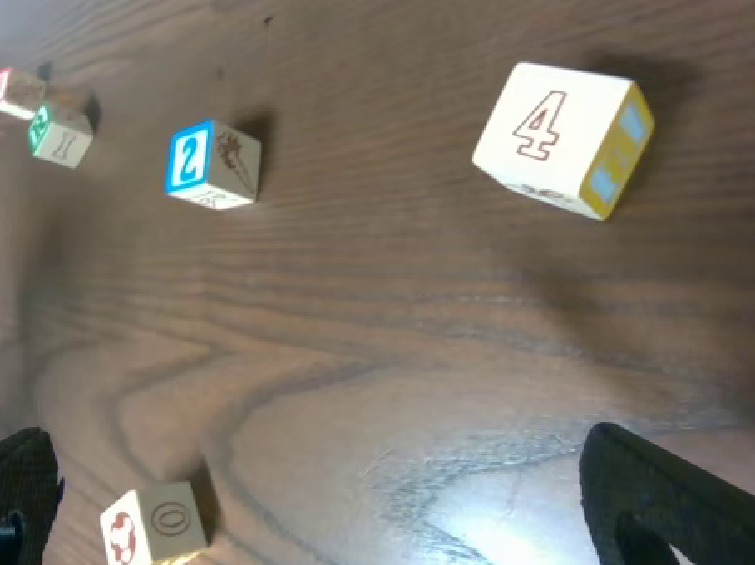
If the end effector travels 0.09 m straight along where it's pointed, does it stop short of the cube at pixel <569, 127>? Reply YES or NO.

NO

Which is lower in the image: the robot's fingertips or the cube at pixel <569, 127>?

the robot's fingertips

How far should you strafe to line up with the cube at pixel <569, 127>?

right 2.5 in

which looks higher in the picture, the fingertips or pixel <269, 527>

the fingertips

